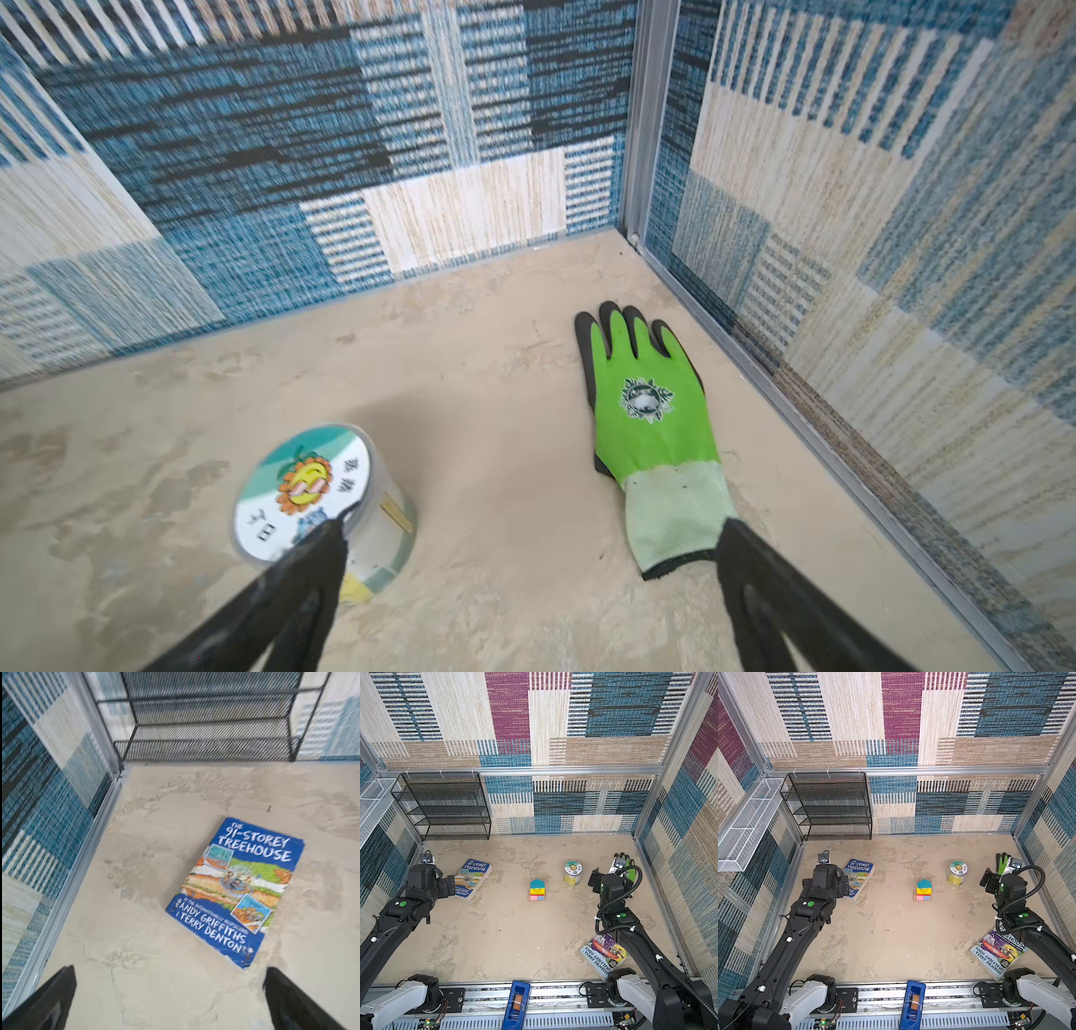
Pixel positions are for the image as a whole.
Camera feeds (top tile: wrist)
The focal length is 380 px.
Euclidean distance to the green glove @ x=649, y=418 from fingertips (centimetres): 24.5
